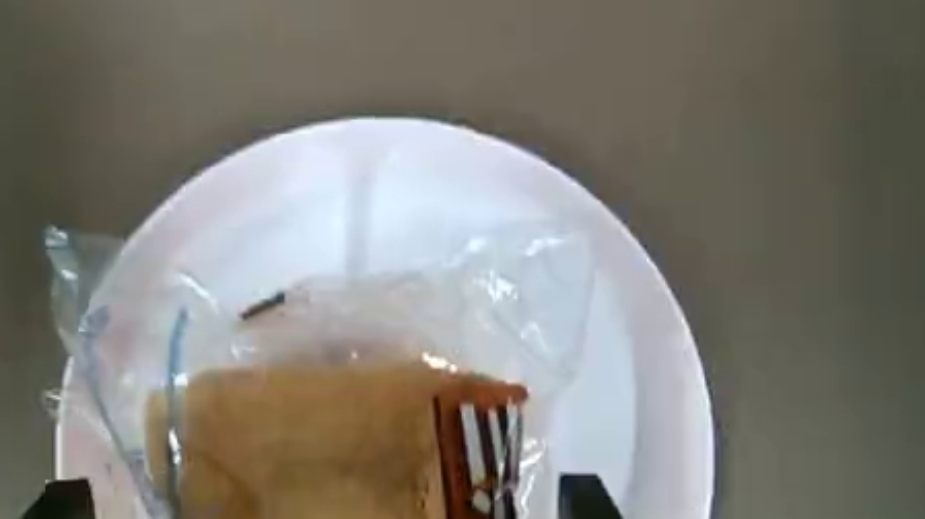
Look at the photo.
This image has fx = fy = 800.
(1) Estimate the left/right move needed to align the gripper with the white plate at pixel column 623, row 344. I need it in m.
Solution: 0.081m to the right
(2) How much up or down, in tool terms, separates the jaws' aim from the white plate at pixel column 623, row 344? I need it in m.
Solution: 0.003m up
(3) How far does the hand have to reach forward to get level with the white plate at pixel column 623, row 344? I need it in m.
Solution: ~0.081m
